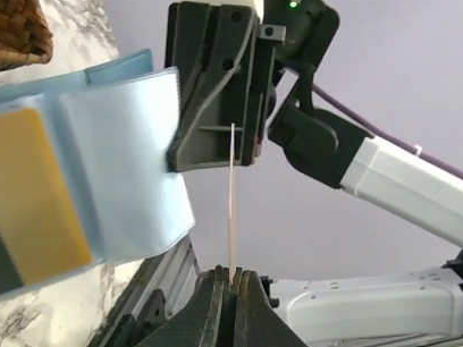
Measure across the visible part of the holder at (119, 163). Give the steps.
Actual size: about 9.1 cm
Edges: (15, 86), (56, 280)
Size in pixels = sqrt((56 - 15)^2 + (280 - 86)^2) = 198 px
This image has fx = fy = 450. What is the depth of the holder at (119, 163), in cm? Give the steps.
Depth = focal length * actual size / size in pixels = 450 * 9.1 / 198 = 20.7 cm
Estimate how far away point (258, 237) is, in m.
0.760
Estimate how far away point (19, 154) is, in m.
0.182
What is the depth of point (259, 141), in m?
0.316
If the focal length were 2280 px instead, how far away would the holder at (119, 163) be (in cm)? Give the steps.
Depth = focal length * actual size / size in pixels = 2280 * 9.1 / 198 = 104.8 cm
